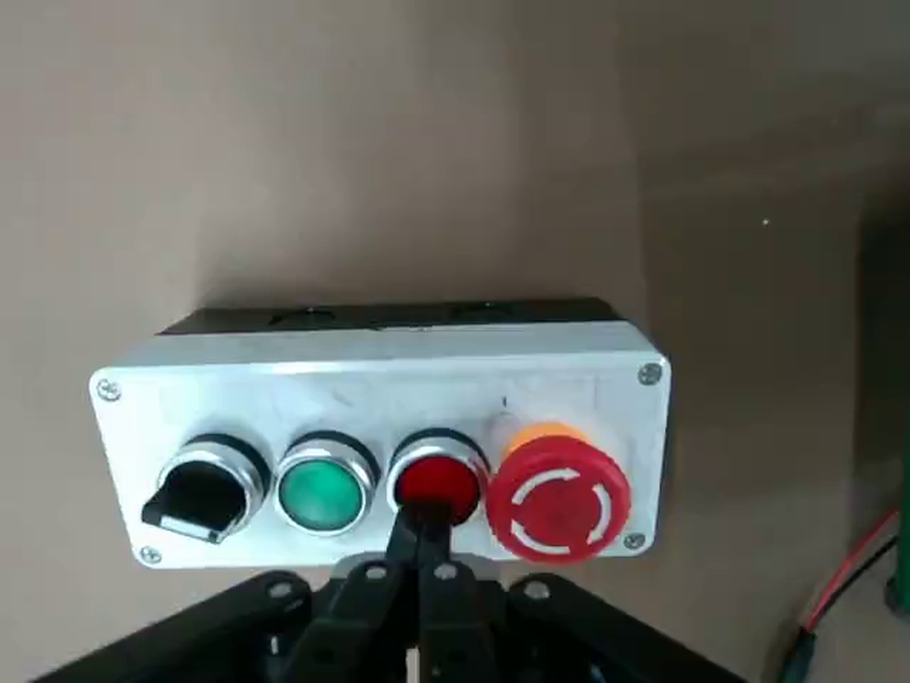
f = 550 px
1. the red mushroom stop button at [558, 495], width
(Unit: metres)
0.039 metres, roughly.
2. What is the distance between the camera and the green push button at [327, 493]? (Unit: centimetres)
Roughly 15.8 centimetres.
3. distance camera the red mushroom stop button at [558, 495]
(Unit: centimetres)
The depth is 14.5 centimetres.
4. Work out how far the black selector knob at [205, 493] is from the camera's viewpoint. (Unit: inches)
Depth: 6.1 inches.
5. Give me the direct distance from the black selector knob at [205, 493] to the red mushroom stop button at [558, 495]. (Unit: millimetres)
approx 98 millimetres
